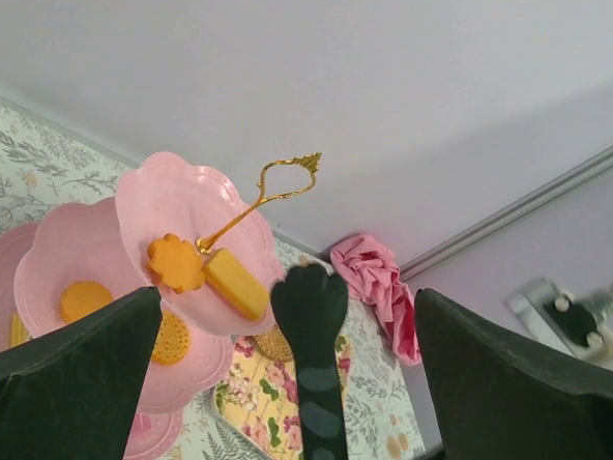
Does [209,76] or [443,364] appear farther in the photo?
[209,76]

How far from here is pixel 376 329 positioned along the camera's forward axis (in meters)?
0.924

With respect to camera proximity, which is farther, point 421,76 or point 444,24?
point 421,76

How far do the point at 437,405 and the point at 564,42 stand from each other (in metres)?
0.682

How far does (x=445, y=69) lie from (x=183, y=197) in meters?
0.454

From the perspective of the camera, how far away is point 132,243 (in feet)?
0.909

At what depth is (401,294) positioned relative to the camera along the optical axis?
3.071 ft

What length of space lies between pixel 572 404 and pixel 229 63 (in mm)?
566

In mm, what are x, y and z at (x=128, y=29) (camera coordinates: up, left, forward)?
(229, 203, 505)

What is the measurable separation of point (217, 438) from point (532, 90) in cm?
67.0

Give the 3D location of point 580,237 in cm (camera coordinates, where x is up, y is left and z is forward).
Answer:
(-1.5, -51.3, 84.2)

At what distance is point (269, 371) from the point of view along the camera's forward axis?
0.615 m

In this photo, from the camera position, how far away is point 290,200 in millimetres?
797

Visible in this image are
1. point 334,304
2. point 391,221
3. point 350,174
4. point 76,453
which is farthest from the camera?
point 391,221

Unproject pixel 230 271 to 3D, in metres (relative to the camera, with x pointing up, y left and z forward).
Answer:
(-0.032, 0.057, 0.332)

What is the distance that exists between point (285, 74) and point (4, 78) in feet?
1.125

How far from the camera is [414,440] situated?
812 millimetres

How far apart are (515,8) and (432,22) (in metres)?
0.111

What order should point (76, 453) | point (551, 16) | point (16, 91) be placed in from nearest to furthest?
point (76, 453), point (16, 91), point (551, 16)

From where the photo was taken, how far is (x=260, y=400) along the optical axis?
1.885ft

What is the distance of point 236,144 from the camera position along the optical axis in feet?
2.194

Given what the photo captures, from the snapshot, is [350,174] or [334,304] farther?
[350,174]

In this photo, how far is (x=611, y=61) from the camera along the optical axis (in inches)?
26.81
